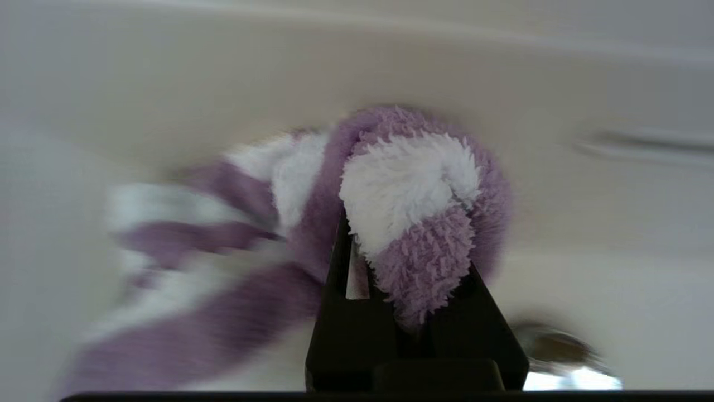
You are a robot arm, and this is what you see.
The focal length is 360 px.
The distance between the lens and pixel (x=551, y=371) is 7.6 inches.
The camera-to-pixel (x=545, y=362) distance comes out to 7.7 inches.
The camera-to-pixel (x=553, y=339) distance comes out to 7.9 inches.
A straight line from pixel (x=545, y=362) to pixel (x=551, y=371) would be 0.2 inches long.
